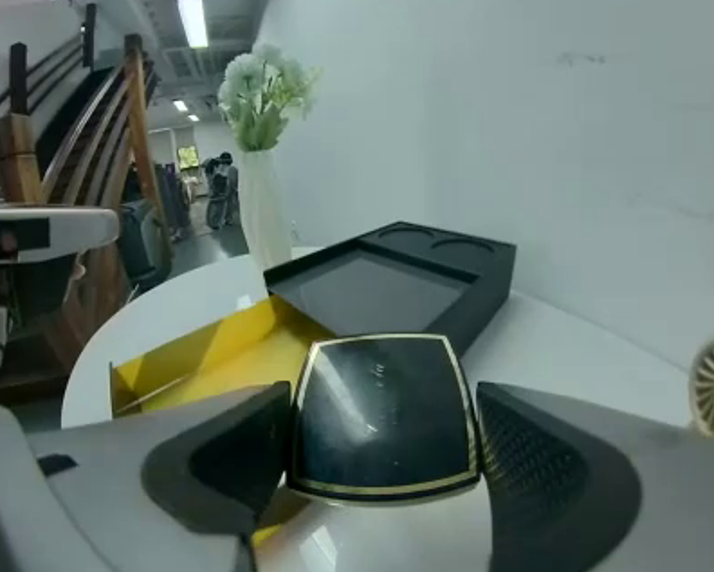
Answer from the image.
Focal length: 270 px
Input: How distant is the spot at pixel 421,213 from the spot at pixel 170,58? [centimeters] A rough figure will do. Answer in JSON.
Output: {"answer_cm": 453}
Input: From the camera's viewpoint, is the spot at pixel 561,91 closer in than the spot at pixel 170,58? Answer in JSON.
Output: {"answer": true}
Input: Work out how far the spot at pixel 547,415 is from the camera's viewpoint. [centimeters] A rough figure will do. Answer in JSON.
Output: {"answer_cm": 6}
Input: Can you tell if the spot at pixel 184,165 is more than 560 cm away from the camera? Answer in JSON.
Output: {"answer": false}
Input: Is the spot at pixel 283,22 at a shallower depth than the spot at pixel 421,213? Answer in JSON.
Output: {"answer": false}
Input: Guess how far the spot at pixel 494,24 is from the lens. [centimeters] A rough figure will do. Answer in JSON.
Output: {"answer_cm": 26}
